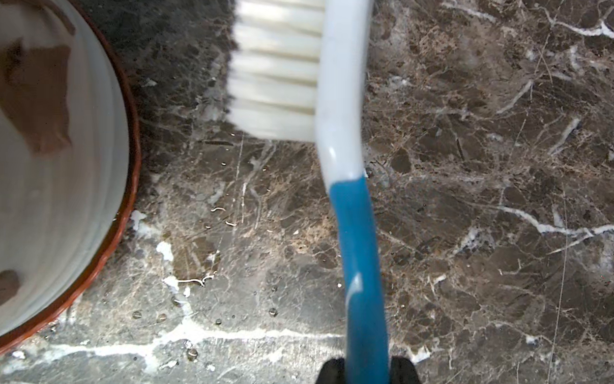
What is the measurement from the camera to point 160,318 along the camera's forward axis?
0.751ft

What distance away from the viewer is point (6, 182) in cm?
11.0

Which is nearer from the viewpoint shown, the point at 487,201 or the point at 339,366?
the point at 339,366

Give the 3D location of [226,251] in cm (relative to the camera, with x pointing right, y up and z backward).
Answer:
(-5.0, -3.6, -23.0)

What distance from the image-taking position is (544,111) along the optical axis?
24.0cm

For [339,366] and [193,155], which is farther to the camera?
[193,155]

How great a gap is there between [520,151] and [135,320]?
29.4cm

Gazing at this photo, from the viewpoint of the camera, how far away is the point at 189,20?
0.747 ft

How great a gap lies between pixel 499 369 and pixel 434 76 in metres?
0.218

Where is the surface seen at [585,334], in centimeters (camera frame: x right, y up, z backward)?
(23.3, -11.2, -24.3)

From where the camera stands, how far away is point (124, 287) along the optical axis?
0.228 meters

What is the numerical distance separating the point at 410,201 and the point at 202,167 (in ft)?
0.474

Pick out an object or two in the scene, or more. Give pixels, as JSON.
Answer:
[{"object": "brush", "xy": [359, 247]}, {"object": "saucer", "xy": [114, 234]}]

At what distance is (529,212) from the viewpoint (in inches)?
9.45

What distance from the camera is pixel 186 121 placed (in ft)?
0.749

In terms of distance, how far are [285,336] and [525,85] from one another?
0.254 metres

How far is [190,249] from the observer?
0.752 ft
